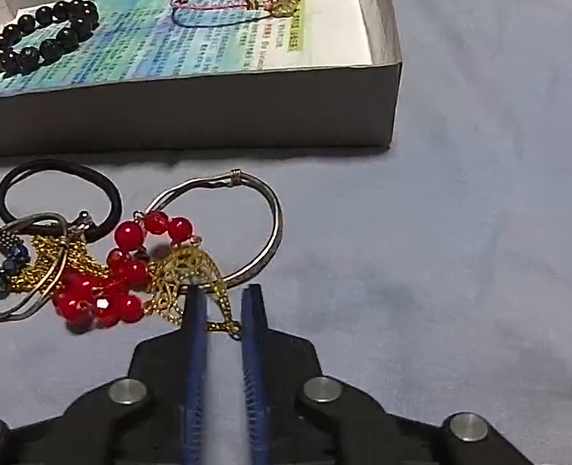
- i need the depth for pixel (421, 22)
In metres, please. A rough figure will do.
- roughly 0.24 metres
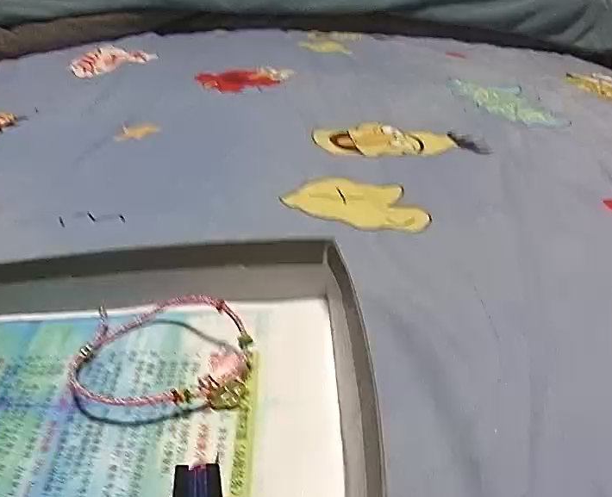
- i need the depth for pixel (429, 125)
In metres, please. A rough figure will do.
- roughly 0.52 metres
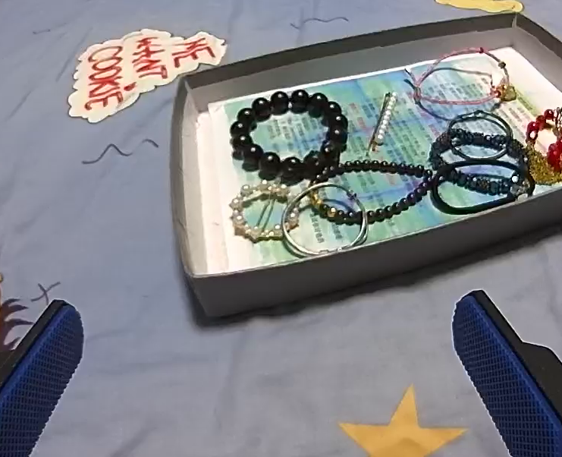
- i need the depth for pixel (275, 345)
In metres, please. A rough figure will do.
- roughly 0.22 metres
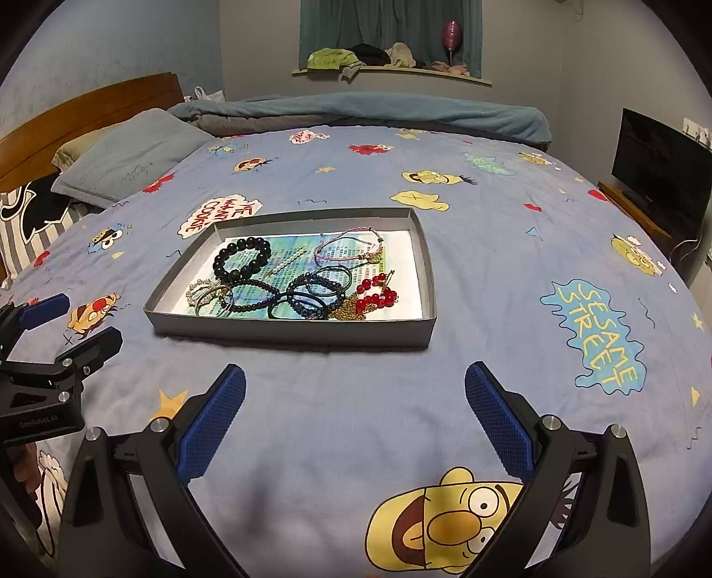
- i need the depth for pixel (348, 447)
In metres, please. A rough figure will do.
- roughly 0.16 metres
